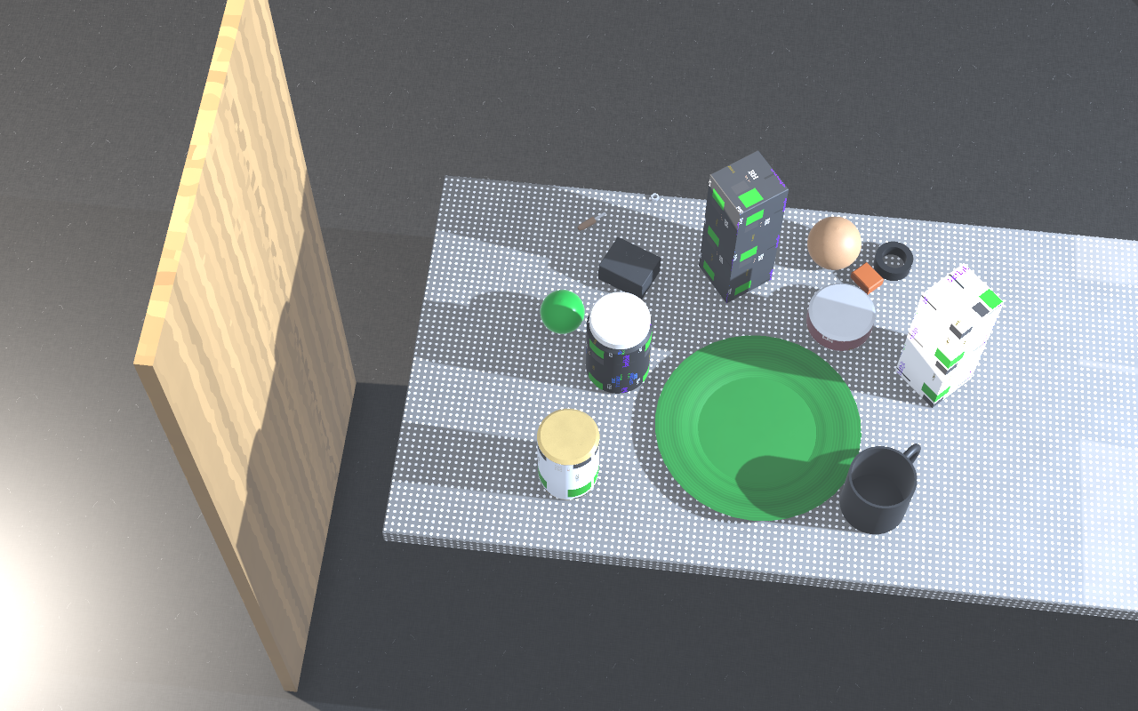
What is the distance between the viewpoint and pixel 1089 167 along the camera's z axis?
322.2 centimetres

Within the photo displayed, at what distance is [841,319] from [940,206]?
1.00 m

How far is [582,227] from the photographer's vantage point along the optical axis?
2.35 metres

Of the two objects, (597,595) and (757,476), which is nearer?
(757,476)

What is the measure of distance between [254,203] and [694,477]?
63.3 cm

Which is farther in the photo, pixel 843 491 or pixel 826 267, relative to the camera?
pixel 826 267

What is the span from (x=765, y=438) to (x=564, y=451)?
0.916 feet

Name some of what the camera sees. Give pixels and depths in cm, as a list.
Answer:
- plate (757, 427): 222.1 cm

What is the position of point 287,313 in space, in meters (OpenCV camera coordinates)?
(-0.382, -0.057, 2.419)

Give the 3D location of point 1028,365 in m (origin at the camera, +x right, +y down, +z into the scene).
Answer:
(0.584, 0.013, 2.266)

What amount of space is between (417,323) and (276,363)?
2.298 ft

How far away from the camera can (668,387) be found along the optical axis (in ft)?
7.33

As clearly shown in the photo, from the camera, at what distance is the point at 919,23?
3.38 m

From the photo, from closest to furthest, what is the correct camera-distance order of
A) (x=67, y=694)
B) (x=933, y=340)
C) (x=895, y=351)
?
(x=933, y=340) < (x=895, y=351) < (x=67, y=694)

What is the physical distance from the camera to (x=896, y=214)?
3.17m

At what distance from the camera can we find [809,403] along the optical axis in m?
2.24

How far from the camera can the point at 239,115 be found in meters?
2.06

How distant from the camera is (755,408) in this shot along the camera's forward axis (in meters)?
2.23
